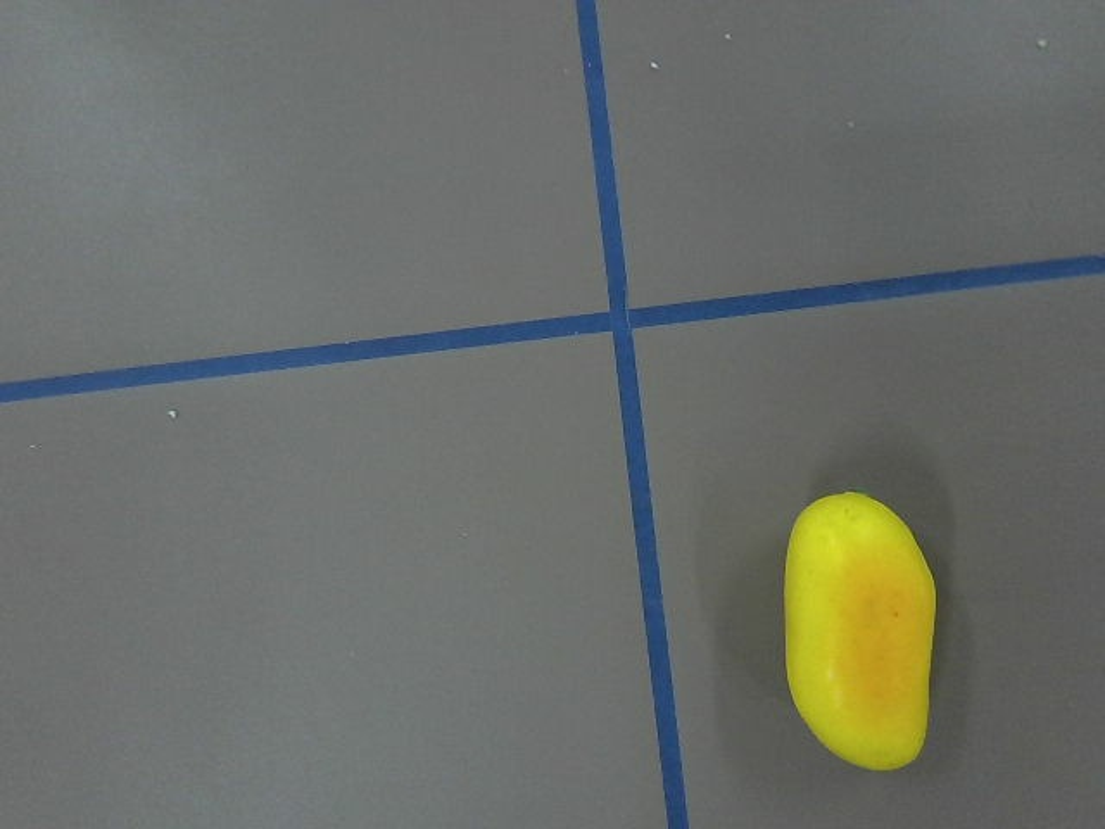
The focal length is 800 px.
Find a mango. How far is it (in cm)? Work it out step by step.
Position in the image: (860, 631)
Endpoints: (860, 493), (860, 765)
Apparent size = 765 - 493 = 272 px
Physical size ≈ 11.5 cm
Depth = focal length * physical size / apparent size = 800 * 11.5 / 272 = 33.8 cm
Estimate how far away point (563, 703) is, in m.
0.388
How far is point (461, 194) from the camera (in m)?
0.395
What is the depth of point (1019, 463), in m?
0.378
